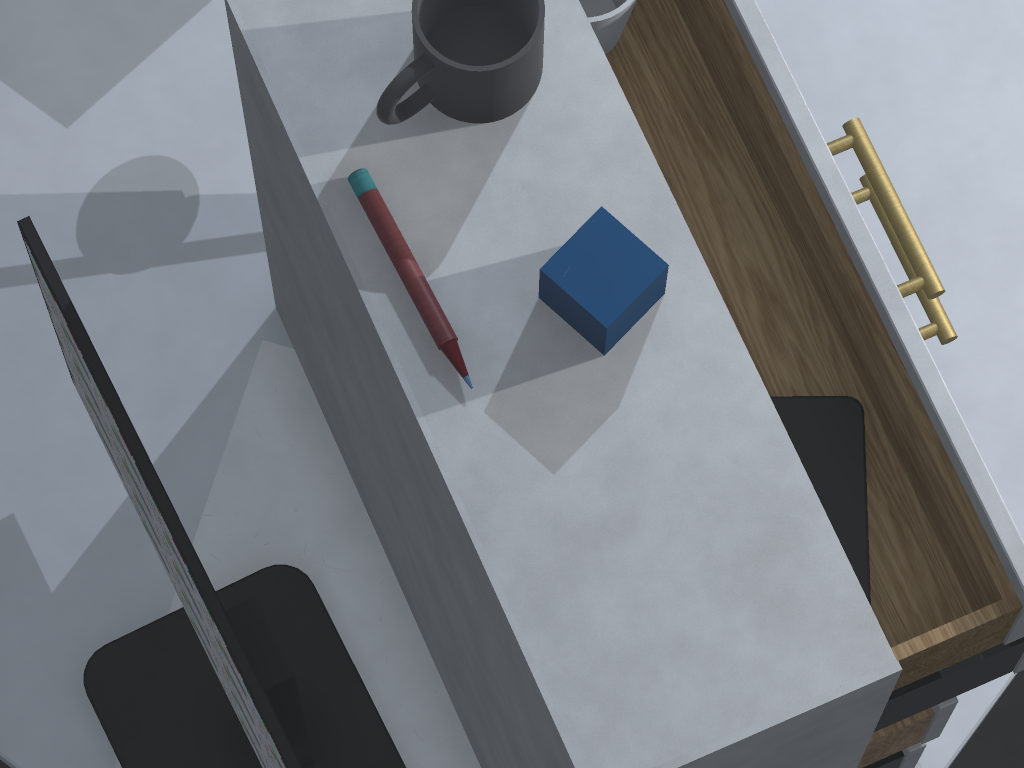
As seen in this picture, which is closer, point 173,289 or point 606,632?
point 606,632

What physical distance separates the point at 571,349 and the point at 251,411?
2.028 ft

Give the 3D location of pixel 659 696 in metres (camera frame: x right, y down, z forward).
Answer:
(0.078, 0.165, 2.054)

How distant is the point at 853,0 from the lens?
2781mm

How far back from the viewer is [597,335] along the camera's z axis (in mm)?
2087

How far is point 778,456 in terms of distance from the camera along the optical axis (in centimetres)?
209.2

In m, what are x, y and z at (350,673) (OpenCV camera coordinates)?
(-0.109, 0.195, 2.625)

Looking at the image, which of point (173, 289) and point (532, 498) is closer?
point (532, 498)

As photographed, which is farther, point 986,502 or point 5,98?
point 5,98

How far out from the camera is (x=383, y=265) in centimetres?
212.3

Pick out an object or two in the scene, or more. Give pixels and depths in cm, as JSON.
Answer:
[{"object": "mug", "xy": [469, 60], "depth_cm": 215.4}, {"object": "marker", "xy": [408, 269], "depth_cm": 210.9}]

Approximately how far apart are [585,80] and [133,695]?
0.668 m

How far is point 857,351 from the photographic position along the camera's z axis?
219.5 cm

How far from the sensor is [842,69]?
276.6 centimetres

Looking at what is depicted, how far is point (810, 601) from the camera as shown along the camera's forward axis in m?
2.069

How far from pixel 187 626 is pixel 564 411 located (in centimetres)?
60.8

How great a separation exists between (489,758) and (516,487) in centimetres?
47.6

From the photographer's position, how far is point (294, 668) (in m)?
2.626
